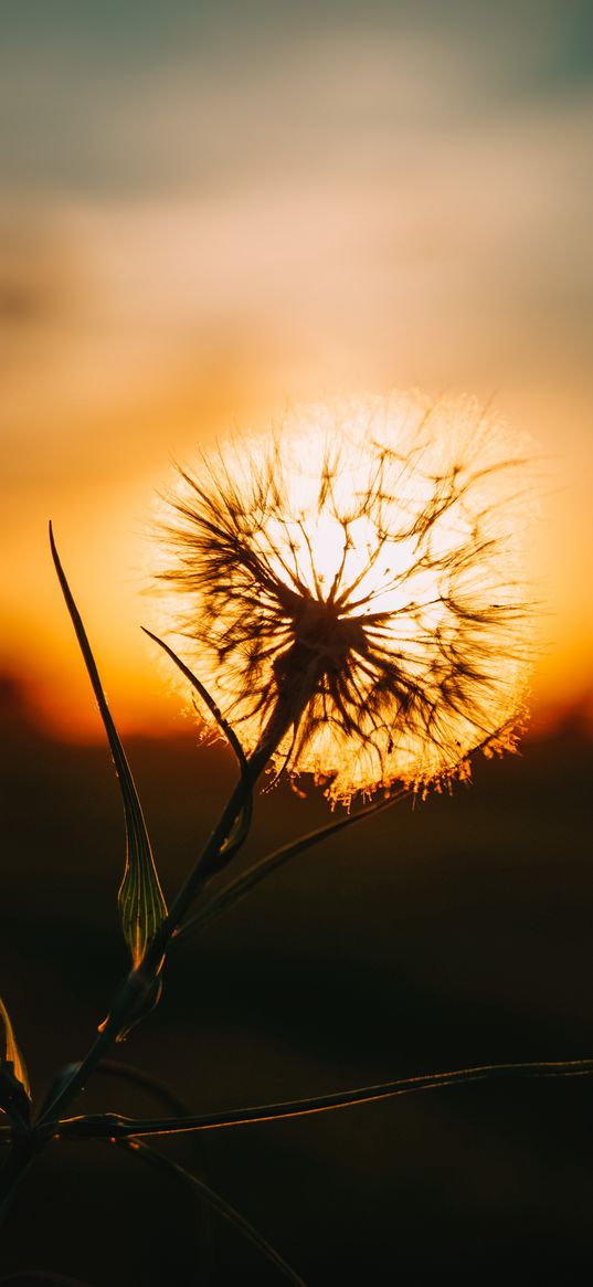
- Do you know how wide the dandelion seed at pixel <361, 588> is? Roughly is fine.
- 8 cm
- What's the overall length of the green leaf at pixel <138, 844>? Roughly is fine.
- 7 cm
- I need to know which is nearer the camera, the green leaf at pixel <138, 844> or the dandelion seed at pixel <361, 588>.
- The green leaf
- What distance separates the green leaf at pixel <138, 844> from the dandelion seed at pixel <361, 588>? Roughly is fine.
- 7 cm
